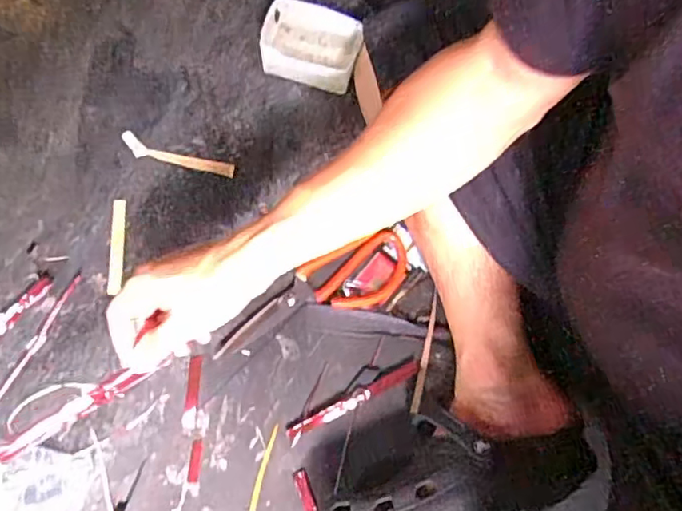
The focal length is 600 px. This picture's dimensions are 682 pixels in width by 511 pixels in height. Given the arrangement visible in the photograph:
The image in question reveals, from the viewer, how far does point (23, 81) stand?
646 mm

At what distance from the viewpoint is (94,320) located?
60.5cm

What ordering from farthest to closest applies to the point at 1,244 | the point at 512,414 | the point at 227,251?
the point at 1,244 > the point at 512,414 > the point at 227,251

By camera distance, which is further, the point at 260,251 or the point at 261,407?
the point at 261,407

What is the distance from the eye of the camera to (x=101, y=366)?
1.950 ft

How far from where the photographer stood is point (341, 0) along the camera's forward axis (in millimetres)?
692

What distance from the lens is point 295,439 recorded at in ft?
1.939

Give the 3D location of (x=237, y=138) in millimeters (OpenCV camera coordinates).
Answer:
(-113, -128, 653)

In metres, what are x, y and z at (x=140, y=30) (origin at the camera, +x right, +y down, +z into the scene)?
(-0.225, -0.252, 0.668)

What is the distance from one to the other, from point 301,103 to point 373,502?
0.416 metres

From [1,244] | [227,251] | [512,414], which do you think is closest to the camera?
[227,251]

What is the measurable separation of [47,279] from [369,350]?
1.104 feet

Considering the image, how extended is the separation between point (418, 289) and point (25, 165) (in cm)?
43.5

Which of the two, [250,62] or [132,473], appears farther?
[250,62]

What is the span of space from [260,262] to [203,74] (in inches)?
12.60

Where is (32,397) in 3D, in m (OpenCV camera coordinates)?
(-0.304, 0.140, 0.587)

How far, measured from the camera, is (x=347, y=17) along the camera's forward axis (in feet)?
2.100

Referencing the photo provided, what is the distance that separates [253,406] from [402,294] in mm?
194

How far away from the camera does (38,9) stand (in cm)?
69.5

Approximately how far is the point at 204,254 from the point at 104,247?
0.786 ft

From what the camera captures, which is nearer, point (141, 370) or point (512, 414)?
point (141, 370)

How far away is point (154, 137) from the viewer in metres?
0.649

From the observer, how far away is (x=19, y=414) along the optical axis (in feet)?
1.907
